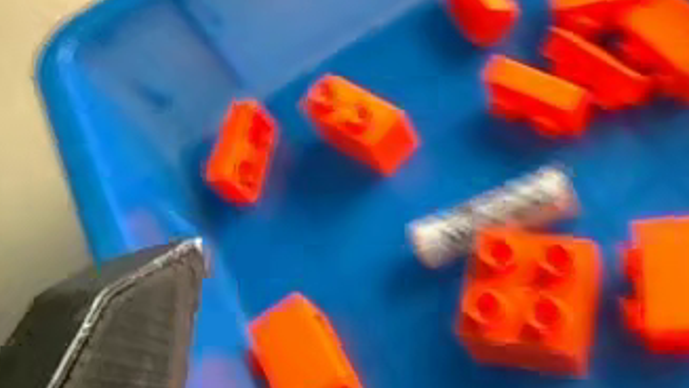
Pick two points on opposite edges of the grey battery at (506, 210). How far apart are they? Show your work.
Actual span: about 4.6 cm
Endpoints: (413, 246), (571, 186)
Span in the image = sqrt((571 - 413)^2 + (246 - 186)^2) = 169 px
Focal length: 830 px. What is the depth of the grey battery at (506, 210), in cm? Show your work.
Depth = focal length * actual span / span in the image = 830 * 4.6 / 169 = 22.6 cm
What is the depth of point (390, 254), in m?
0.245
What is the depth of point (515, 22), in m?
0.275
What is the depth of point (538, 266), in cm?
21.0
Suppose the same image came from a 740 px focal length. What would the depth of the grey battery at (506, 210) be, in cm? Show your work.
Depth = focal length * actual span / span in the image = 740 * 4.6 / 169 = 20.1 cm
